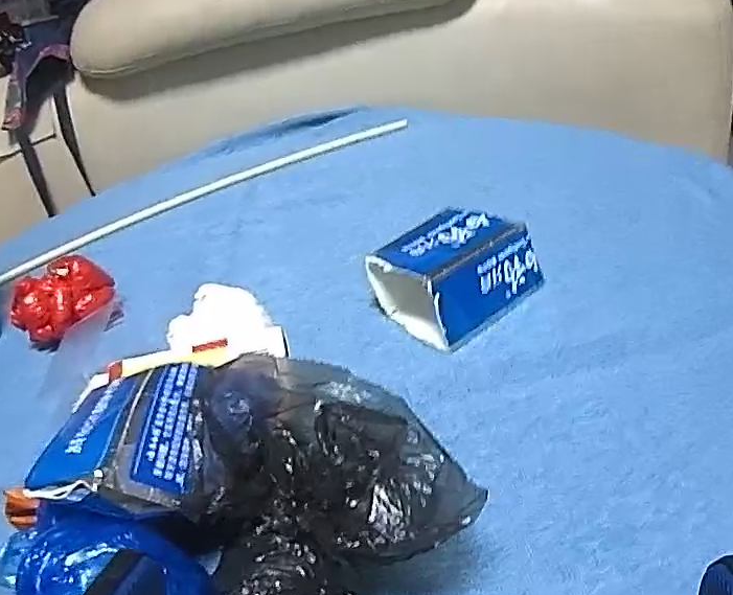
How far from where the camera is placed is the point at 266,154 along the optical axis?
723 mm

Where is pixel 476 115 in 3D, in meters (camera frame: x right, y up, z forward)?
(0.135, 0.232, 0.786)

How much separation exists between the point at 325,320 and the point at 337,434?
0.680ft

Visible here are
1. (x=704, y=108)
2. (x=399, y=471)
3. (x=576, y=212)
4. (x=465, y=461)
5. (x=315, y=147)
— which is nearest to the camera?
(x=399, y=471)

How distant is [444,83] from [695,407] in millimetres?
593

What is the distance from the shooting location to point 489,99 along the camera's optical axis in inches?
30.51

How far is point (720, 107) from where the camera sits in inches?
31.32

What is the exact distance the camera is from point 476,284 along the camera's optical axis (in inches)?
13.84

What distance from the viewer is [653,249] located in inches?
15.88

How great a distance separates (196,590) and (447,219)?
0.280m

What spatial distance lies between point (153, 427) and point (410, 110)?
63.9 centimetres

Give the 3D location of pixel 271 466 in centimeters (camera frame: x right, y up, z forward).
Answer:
(-3.1, -5.3, 19.7)

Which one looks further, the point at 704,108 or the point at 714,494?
the point at 704,108

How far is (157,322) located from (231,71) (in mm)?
442

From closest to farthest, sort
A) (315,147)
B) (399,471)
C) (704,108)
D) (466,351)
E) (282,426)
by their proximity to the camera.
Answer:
1. (399,471)
2. (282,426)
3. (466,351)
4. (315,147)
5. (704,108)

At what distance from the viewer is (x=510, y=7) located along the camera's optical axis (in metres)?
0.729

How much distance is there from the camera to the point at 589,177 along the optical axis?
53.0 cm

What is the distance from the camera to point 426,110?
786 millimetres

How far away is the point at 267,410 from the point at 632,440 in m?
0.163

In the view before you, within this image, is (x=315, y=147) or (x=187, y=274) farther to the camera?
(x=315, y=147)

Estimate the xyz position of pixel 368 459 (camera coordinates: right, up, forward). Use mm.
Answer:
(0, -46, 180)

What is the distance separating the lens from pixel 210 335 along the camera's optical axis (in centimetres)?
33.7

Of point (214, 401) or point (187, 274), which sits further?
point (187, 274)
